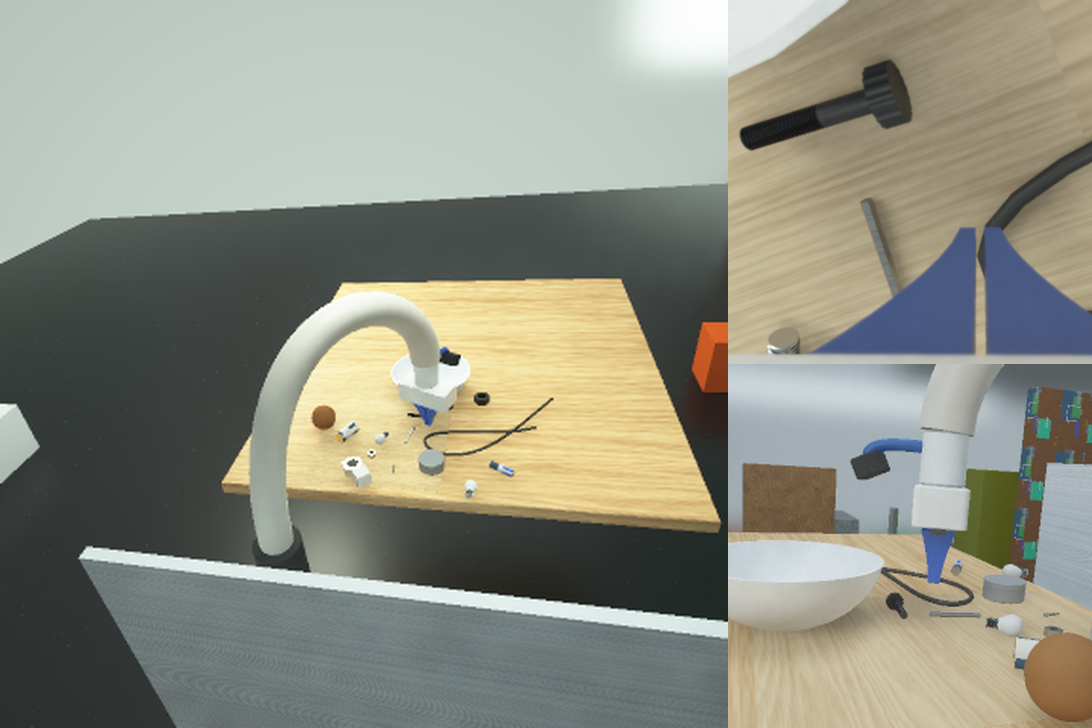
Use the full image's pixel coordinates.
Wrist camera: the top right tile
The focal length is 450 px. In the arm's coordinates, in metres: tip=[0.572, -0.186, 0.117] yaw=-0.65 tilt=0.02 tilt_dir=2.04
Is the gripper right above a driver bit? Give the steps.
Driver bit: at (881, 245)
Spot straight below the gripper: (981, 203)
Offset right in the image ≈ -0.036 m
Offset up in the image ≈ -0.015 m
Image right, in the arm's axes = (cos(yaw), sin(yaw)) = (cos(-0.65), sin(-0.65)) = (0.796, -0.605)
Image up, in the arm's axes = (-sin(yaw), cos(yaw)) = (0.605, 0.796)
Move = offset right × image right + offset up × image up = -0.036 × (0.796, -0.605) + (-0.015) × (0.605, 0.796) = (-0.038, 0.010) m
Goal = tip + move = (0.572, -0.186) + (-0.038, 0.010) = (0.534, -0.176) m
Length of the move = √((-0.038)² + 0.010²) = 0.039 m
Lined up (within 0.02 m)? 0.039 ≥ 0.02, so no
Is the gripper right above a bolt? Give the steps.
Bolt: at (876, 98)
Spot straight below the gripper: (981, 203)
Offset right in the image ≈ -0.029 m
Offset up in the image ≈ 0.042 m
Image right, in the arm's axes = (cos(yaw), sin(yaw)) = (cos(-0.65), sin(-0.65)) = (0.796, -0.605)
Image up, in the arm's axes = (-sin(yaw), cos(yaw)) = (0.605, 0.796)
Move = offset right × image right + offset up × image up = -0.029 × (0.796, -0.605) + 0.042 × (0.605, 0.796) = (0.002, 0.051) m
Goal = tip + move = (0.572, -0.186) + (0.002, 0.051) = (0.574, -0.135) m
Length of the move = √(0.002² + 0.051²) = 0.051 m
Lined up (within 0.02 m)? 0.051 ≥ 0.02, so no
